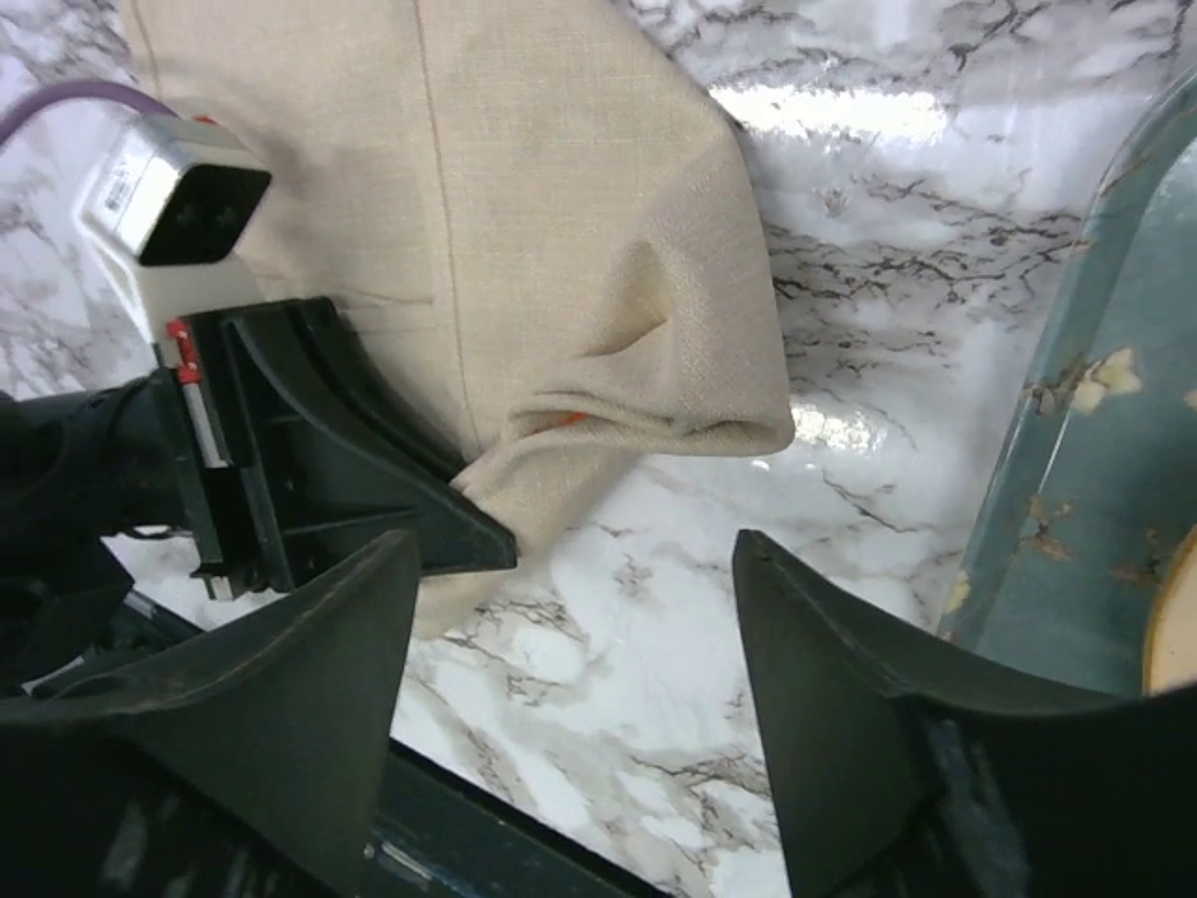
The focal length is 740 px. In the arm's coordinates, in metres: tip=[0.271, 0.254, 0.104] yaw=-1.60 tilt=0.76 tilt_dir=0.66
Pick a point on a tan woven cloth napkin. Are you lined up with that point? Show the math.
Tan woven cloth napkin: at (513, 195)
Where the gripper would land if lowered vertically: (695, 467)
Gap right in the image ~ -0.082 m
Gap up in the image ~ 0.072 m
Image right, in the arm's axes = (cos(yaw), sin(yaw)) = (cos(-1.60), sin(-1.60)) = (-0.029, -1.000)
Image up, in the arm's axes = (-sin(yaw), cos(yaw)) = (1.000, -0.029)
Move = gap right * image right + gap up * image up = -0.082 * (-0.029, -1.000) + 0.072 * (1.000, -0.029) = (0.074, 0.080) m
New position = tip + move = (0.271, 0.254) + (0.074, 0.080) = (0.345, 0.334) m
Distance to move = sqrt(0.074**2 + 0.080**2) = 0.109 m
Lined up (within 0.02 m)? 0.109 >= 0.02, so no
